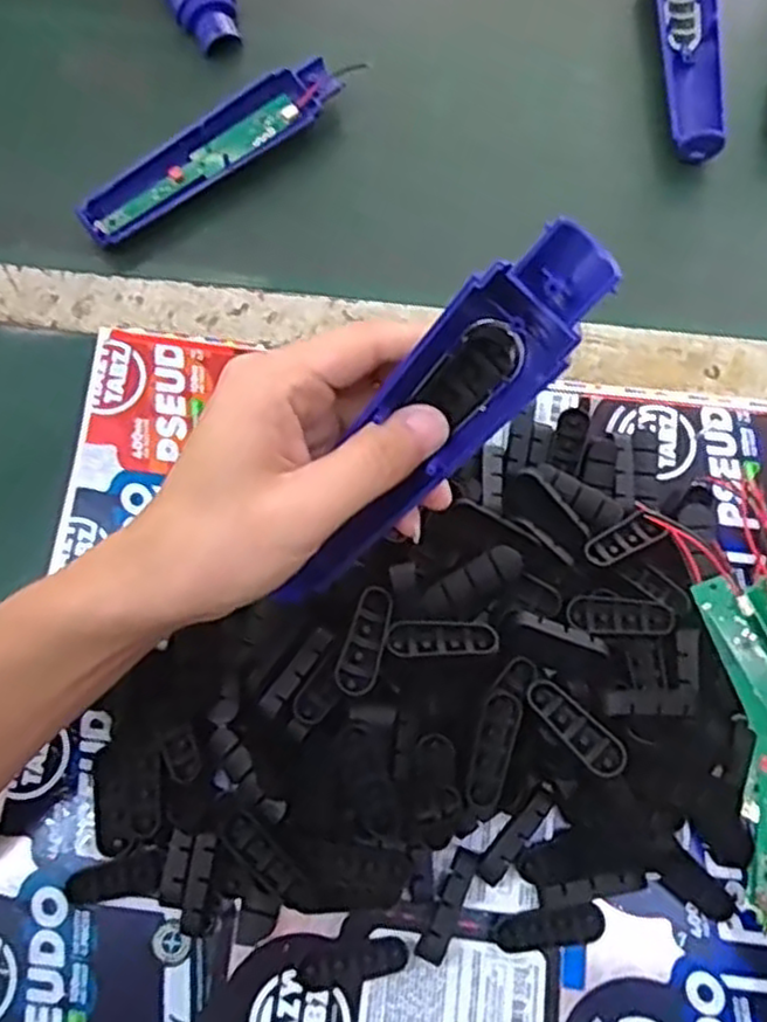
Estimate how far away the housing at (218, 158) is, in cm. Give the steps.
Edges: (89, 235), (364, 64)
Physical size ≈ 19.0 cm
Apparent size = √((364 - 89)² + (235 - 64)²) = 324 px
Focal length ≈ 820 px
Distance = focal length · physical size / apparent size = 820 · 19.0 / 324 = 48.1 cm
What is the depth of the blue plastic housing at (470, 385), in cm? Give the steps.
Edges: (588, 233), (287, 602)
Physical size ≈ 16.8 cm
Apparent size = √((588 - 287)² + (602 - 233)²) = 476 px
Distance = focal length · physical size / apparent size = 820 · 16.8 / 476 = 28.9 cm
